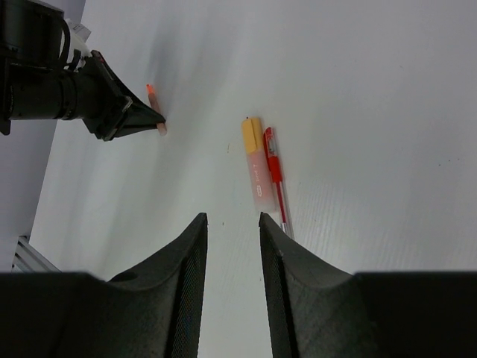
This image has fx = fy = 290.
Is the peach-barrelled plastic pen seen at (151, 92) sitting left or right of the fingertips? Left, as far as I can tell.
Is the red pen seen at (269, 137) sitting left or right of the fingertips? Right, as far as I can tell.
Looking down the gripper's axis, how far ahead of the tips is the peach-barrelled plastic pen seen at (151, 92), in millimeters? Close to 337 mm.
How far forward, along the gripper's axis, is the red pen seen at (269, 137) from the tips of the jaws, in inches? 6.9 in from the fingertips.
